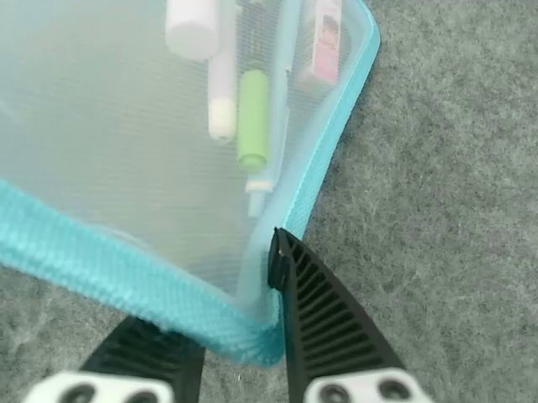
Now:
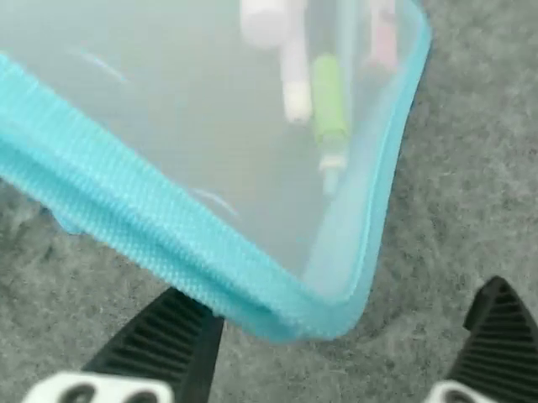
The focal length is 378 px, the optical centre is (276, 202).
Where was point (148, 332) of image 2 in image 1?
on the gripper
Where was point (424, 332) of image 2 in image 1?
out of view
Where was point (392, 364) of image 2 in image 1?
out of view
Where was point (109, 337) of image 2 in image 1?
out of view
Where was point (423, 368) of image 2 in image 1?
out of view
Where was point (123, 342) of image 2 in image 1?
on the gripper
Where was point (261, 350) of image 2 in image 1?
out of view
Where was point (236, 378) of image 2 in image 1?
out of view
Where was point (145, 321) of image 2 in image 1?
on the gripper
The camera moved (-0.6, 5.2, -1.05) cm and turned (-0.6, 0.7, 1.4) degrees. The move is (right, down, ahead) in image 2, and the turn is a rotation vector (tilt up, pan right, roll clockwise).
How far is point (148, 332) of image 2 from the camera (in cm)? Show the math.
Same point in image 1: it moves with the camera, so can't triangulate
Estimated depth ≈ 8.3 cm
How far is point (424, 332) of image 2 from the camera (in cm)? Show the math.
Same point in image 1: out of view, so can't triangulate
Estimated depth ≈ 20.5 cm
